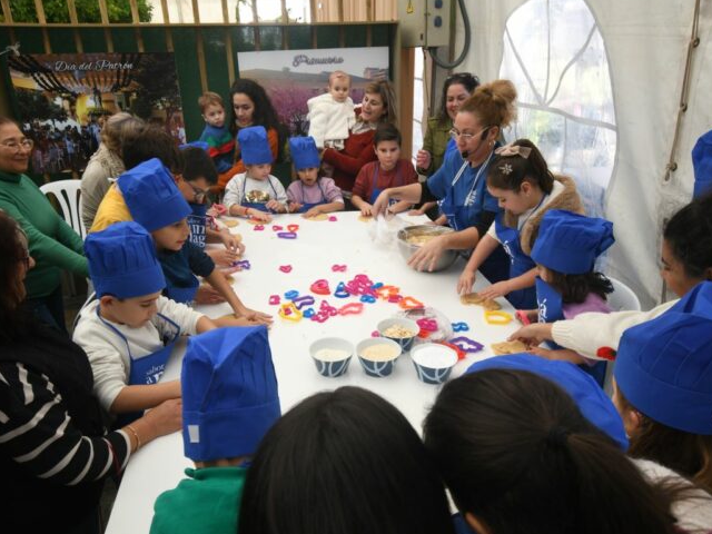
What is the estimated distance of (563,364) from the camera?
891mm

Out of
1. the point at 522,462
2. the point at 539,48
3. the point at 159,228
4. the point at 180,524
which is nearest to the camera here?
the point at 522,462

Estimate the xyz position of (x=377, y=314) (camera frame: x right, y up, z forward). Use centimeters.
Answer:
(8, -18, 185)

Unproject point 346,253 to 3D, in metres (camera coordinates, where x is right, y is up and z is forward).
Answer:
(-0.05, 0.07, 2.49)

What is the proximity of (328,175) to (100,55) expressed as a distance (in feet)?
7.07

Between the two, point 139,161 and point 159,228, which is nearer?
point 159,228

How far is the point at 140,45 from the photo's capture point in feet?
13.3

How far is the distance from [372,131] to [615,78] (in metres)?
1.79

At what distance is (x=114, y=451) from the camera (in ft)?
3.81

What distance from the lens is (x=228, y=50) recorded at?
13.8 feet

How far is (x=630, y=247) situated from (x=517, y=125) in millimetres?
1458

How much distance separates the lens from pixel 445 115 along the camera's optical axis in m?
3.38

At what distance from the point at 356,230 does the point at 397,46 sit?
2.37 m

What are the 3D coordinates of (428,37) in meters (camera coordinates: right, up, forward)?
(0.59, 1.87, 4.00)

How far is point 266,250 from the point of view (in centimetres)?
255

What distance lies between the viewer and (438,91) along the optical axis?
4609 millimetres

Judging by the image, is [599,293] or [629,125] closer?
[599,293]

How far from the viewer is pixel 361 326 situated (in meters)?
1.77

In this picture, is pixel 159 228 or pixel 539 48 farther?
pixel 539 48

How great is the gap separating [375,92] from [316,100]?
0.76 metres

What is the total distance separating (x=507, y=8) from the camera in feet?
10.8

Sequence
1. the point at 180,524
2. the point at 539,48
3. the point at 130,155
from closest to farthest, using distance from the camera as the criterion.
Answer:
1. the point at 180,524
2. the point at 130,155
3. the point at 539,48

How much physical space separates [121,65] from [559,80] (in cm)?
338
